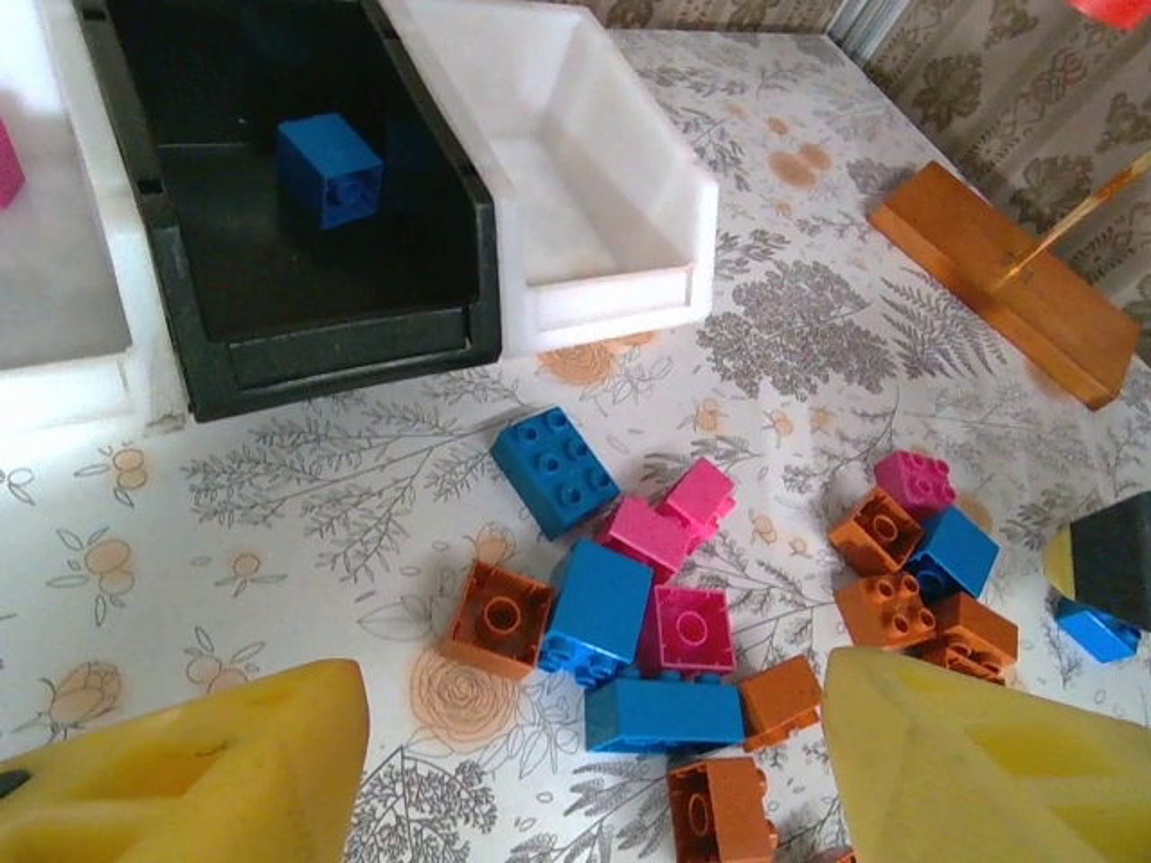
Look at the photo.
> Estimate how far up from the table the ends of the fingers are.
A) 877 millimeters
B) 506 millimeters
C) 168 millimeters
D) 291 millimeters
C) 168 millimeters
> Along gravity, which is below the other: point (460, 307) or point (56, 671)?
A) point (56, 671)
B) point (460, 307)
A) point (56, 671)
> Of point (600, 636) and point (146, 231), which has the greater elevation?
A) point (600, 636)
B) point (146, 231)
B) point (146, 231)
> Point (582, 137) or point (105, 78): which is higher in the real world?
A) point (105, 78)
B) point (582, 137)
A) point (105, 78)
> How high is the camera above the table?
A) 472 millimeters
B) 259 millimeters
B) 259 millimeters
